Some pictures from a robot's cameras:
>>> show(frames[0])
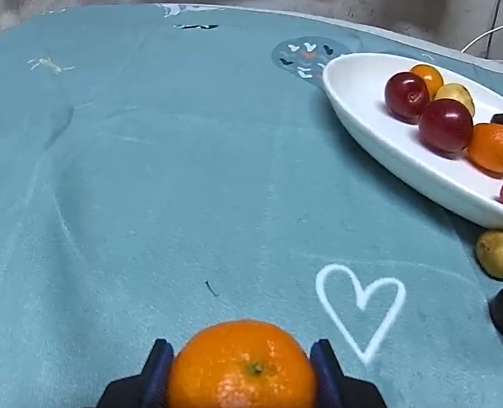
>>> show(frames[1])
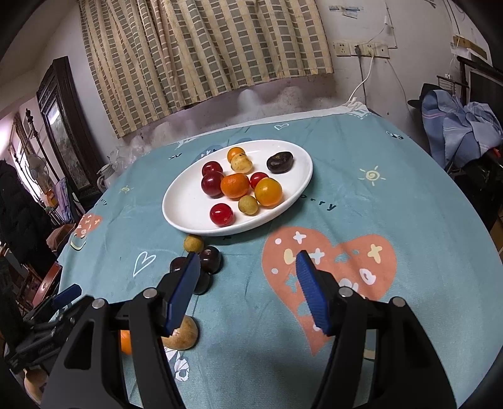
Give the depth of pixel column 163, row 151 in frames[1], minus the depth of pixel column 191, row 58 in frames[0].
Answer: 31.5 centimeters
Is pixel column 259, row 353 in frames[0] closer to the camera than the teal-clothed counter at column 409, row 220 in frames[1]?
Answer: yes
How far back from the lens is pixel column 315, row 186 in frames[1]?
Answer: roughly 27.6 centimeters
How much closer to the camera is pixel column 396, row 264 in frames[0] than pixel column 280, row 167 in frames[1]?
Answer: 13.9 centimeters
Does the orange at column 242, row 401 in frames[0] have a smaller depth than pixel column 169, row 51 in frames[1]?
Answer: yes
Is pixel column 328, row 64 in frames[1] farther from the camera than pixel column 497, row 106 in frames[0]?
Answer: yes
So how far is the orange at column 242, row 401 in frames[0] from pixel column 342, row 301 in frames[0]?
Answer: roughly 8.0 centimeters
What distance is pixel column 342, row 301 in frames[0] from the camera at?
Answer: roughly 15.5 centimeters
